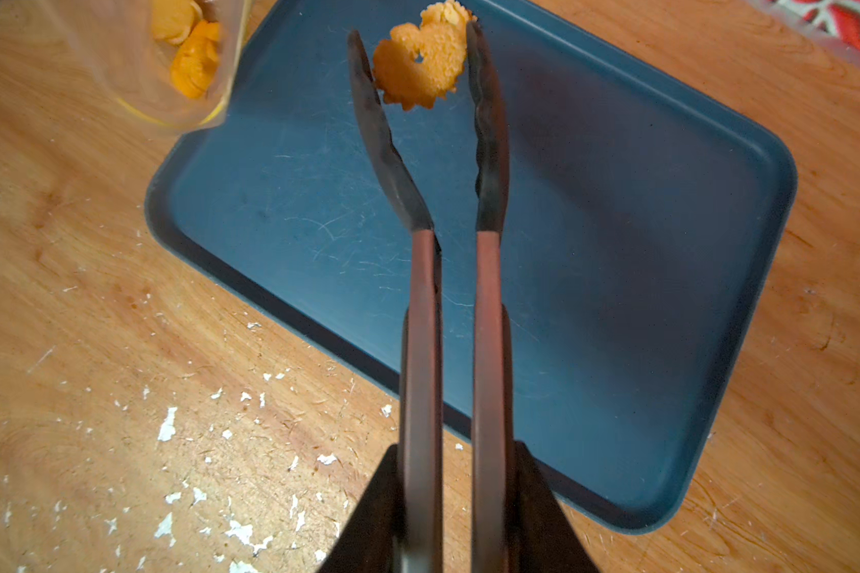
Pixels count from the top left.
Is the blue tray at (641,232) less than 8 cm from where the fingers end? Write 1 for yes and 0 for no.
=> 0
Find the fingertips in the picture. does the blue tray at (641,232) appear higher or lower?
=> higher
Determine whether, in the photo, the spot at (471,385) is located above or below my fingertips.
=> above
